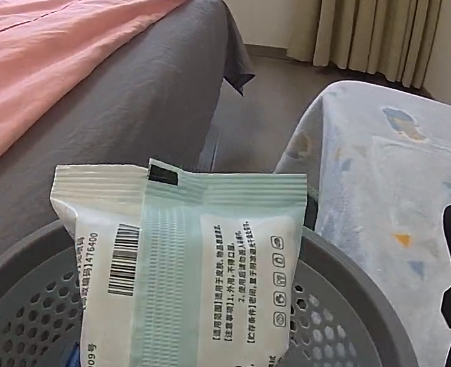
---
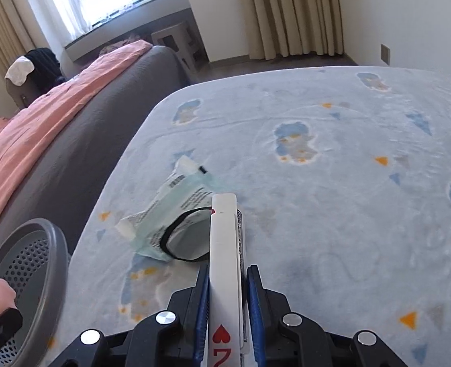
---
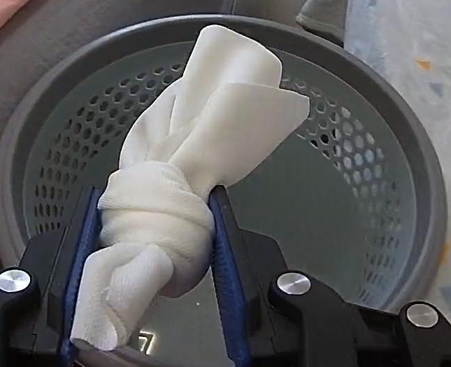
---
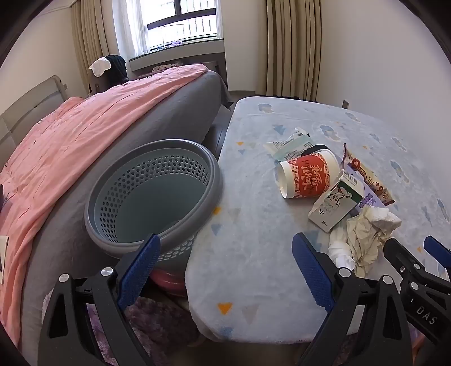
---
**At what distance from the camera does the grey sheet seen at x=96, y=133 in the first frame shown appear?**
The z-distance from the camera to the grey sheet seen at x=96, y=133 in the first frame shown is 14.4 inches.

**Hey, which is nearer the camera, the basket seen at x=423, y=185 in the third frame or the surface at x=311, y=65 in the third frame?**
The nearer to the camera, of the basket seen at x=423, y=185 in the third frame and the surface at x=311, y=65 in the third frame, is the basket seen at x=423, y=185 in the third frame.

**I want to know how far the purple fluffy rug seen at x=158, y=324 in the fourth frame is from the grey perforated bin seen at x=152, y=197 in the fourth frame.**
The vector from the purple fluffy rug seen at x=158, y=324 in the fourth frame to the grey perforated bin seen at x=152, y=197 in the fourth frame has a length of 12.6 inches.

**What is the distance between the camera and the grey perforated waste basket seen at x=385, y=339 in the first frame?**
Along the camera's viewing axis, the grey perforated waste basket seen at x=385, y=339 in the first frame is 7.5 inches out.

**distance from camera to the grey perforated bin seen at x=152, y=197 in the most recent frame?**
The grey perforated bin seen at x=152, y=197 in the most recent frame sits 16.8 inches from the camera.

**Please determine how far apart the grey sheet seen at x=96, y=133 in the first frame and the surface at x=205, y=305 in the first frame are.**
From the grey sheet seen at x=96, y=133 in the first frame to the surface at x=205, y=305 in the first frame it is 12.3 inches.

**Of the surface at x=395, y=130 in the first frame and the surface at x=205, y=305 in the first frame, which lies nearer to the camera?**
Of the surface at x=395, y=130 in the first frame and the surface at x=205, y=305 in the first frame, nearest the camera position is the surface at x=205, y=305 in the first frame.

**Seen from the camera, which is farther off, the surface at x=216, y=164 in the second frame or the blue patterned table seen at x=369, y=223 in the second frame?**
From the camera's viewpoint, the farther of the surface at x=216, y=164 in the second frame and the blue patterned table seen at x=369, y=223 in the second frame is the surface at x=216, y=164 in the second frame.

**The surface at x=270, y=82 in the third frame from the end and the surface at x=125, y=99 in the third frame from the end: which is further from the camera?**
Measured from the camera, the farther of the surface at x=270, y=82 in the third frame from the end and the surface at x=125, y=99 in the third frame from the end is the surface at x=125, y=99 in the third frame from the end.

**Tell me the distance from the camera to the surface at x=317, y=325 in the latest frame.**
The surface at x=317, y=325 in the latest frame appears at a camera distance of 5.1 inches.

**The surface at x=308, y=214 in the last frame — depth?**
The camera sees the surface at x=308, y=214 in the last frame at a depth of 9.1 inches.

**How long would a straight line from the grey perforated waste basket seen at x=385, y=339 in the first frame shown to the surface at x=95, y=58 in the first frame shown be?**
The distance separating the grey perforated waste basket seen at x=385, y=339 in the first frame shown and the surface at x=95, y=58 in the first frame shown is roughly 16.1 inches.

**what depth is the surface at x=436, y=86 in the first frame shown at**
The surface at x=436, y=86 in the first frame shown sits 67.6 inches from the camera.

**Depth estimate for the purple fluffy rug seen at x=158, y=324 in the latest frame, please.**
The z-distance from the camera to the purple fluffy rug seen at x=158, y=324 in the latest frame is 11.1 inches.

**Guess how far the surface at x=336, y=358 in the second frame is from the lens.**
Looking through the camera, the surface at x=336, y=358 in the second frame is about 2.2 inches away.

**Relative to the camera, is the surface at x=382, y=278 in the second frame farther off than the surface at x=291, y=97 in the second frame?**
Nope

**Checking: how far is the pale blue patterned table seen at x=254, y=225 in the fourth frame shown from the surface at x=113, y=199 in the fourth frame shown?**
The vector from the pale blue patterned table seen at x=254, y=225 in the fourth frame shown to the surface at x=113, y=199 in the fourth frame shown has a length of 12.4 inches.

